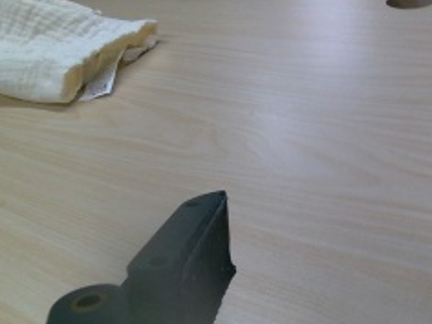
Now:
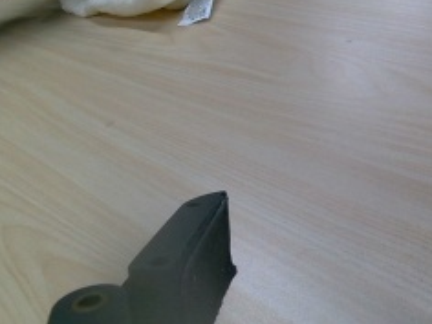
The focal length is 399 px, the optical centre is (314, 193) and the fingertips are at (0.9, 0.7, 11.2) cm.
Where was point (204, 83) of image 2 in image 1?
[106, 158]
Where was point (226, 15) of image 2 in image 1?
[132, 89]
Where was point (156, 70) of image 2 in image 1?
[56, 147]
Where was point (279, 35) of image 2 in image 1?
[184, 109]
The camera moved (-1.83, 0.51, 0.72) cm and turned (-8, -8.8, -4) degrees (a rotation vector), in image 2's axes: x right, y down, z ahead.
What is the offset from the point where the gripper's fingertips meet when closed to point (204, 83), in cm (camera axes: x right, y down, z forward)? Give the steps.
Same point in image 1: (106, 158)
Lens distortion: small
Corrected for the turn = (106, 158) rotated by (8, 8.8, 4) degrees = (179, 93)
Disparity in x = 179 − 204 = -25 px
Pixels from centre = 179 − 314 = -135 px
Depth = (focal length × move right − pixels from centre × move ahead) ÷ disparity = (399 × (-1.83) − (-135) × 0.72) ÷ (-25) = (-730.17 − (-97.2)) ÷ (-25) = -632.97 ÷ (-25) = 25.3 cm
Right of the camera = (x − centre x) × depth ÷ focal length = (204 − 314) × 25.3 ÷ 399 = -7.0 cm
Down from the camera = (y − centre y) × depth ÷ focal length = (83 − 193) × 25.3 ÷ 399 = -7.0 cm
Offset = (right, down, depth) − fingertips = (-7.0, -7.0, 25.3) − (0.9, 0.7, 11.2) = (-7.9, -7.7, 14.1) cm
Between the fingers? no
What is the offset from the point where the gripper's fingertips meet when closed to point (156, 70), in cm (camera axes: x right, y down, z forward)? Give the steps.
Same point in image 1: (56, 147)
Lens distortion: small
Corrected for the turn = (56, 147) rotated by (8, 8.8, 4) degrees = (135, 80)
Disparity in x = 135 − 156 = -21 px
Pixels from centre = 135 − 314 = -179 px
Depth = (focal length × move right − pixels from centre × move ahead) ÷ disparity = (399 × (-1.83) − (-179) × 0.72) ÷ (-21) = (-730.17 − (-128.88)) ÷ (-21) = -601.29 ÷ (-21) = 28.6 cm
Right of the camera = (x − centre x) × depth ÷ focal length = (156 − 314) × 28.6 ÷ 399 = -11.3 cm
Down from the camera = (y − centre y) × depth ÷ focal length = (70 − 193) × 28.6 ÷ 399 = -8.8 cm
Offset = (right, down, depth) − fingertips = (-11.3, -8.8, 28.6) − (0.9, 0.7, 11.2) = (-12.2, -9.5, 17.4) cm
Between the fingers? no
